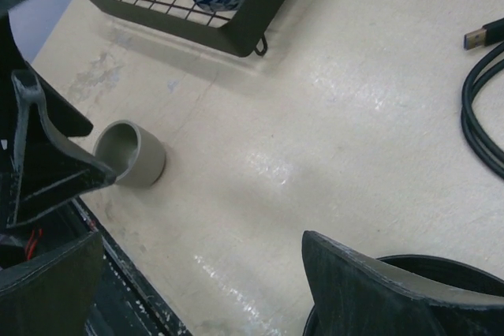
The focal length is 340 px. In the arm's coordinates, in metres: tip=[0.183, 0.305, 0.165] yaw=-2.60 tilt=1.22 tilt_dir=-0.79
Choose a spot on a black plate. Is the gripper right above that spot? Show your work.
Black plate: pixel (464, 268)
Spot straight below the gripper: (307, 263)
Error right in the image ≈ 0.099 m
Error up in the image ≈ -0.010 m
Image right, in the arm's axes = (cos(yaw), sin(yaw)) = (cos(-2.60), sin(-2.60)) = (-0.857, -0.516)
Image up, in the arm's axes = (-sin(yaw), cos(yaw)) = (0.516, -0.857)
Move = error right × image right + error up × image up = 0.099 × (-0.857, -0.516) + (-0.010) × (0.516, -0.857) = (-0.090, -0.043) m
Target = tip + move = (0.183, 0.305) + (-0.090, -0.043) = (0.093, 0.262) m
Distance to move = √((-0.090)² + (-0.043)²) = 0.100 m
Lined up (within 0.02 m)? 0.100 ≥ 0.02, so no
